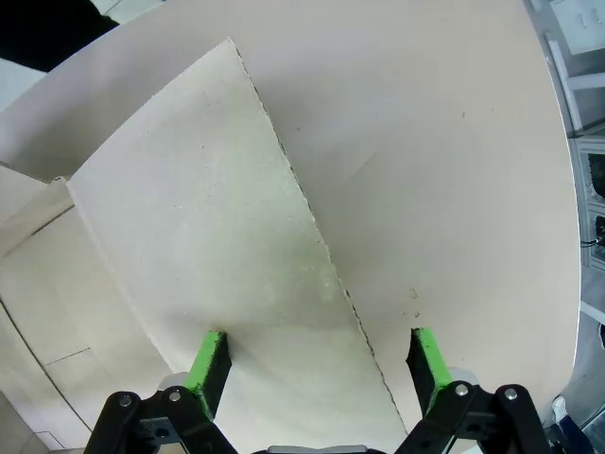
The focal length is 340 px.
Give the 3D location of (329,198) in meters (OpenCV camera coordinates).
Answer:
(0.020, -0.029, 0.264)

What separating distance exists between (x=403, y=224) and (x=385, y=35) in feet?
0.51

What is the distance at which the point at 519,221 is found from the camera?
0.28m

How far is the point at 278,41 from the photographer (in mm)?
230

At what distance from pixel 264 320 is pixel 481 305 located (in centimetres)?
25.3

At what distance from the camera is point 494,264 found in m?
0.29

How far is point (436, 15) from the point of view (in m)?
0.23

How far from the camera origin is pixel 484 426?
0.08m

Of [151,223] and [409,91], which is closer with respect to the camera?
[151,223]

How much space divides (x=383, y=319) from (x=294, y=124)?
18.3cm

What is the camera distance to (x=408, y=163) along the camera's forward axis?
0.858 feet

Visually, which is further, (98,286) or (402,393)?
(402,393)

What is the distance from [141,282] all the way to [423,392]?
0.14 m

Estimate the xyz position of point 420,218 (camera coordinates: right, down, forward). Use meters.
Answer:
(0.098, -0.014, 0.274)

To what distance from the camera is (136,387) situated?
29.1 centimetres

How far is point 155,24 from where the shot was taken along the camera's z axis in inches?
8.53

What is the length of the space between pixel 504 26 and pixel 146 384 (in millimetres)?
486

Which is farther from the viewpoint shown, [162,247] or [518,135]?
[518,135]

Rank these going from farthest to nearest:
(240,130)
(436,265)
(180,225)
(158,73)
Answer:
(436,265), (158,73), (180,225), (240,130)

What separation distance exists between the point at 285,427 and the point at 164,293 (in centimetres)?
9.6

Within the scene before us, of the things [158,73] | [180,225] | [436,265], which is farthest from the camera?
[436,265]

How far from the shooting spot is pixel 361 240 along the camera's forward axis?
10.82 inches

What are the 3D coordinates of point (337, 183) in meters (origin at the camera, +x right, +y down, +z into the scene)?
(0.026, -0.041, 0.261)
